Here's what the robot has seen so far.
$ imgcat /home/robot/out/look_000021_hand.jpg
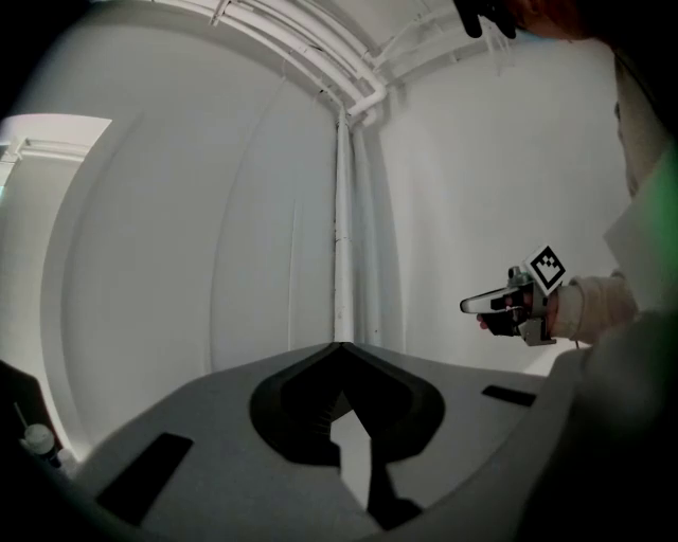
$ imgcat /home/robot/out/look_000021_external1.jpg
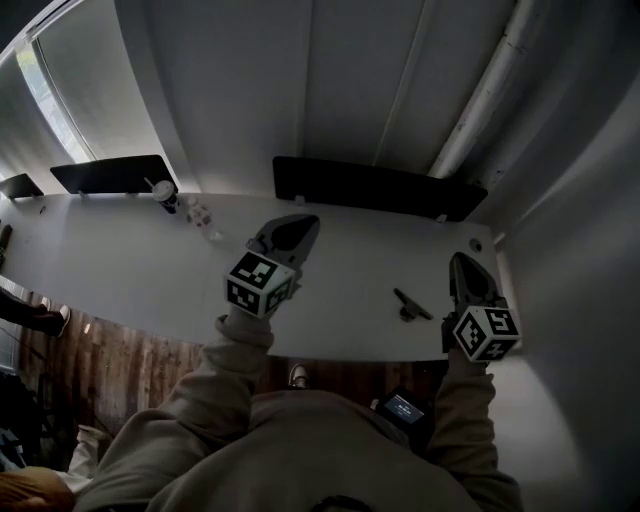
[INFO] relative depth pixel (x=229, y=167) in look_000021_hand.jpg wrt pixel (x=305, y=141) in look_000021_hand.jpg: -28.9 cm.
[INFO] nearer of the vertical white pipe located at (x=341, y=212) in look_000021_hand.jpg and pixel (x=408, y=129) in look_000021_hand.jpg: The vertical white pipe located at (x=341, y=212) in look_000021_hand.jpg.
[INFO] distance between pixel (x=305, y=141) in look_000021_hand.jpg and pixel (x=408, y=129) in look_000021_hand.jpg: 103.6 cm.
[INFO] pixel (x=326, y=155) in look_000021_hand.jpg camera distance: 86.2 cm.
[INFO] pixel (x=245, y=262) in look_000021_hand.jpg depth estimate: 48.7 cm.
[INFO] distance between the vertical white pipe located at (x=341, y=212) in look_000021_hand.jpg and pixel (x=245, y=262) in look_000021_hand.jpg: 51.0 cm.
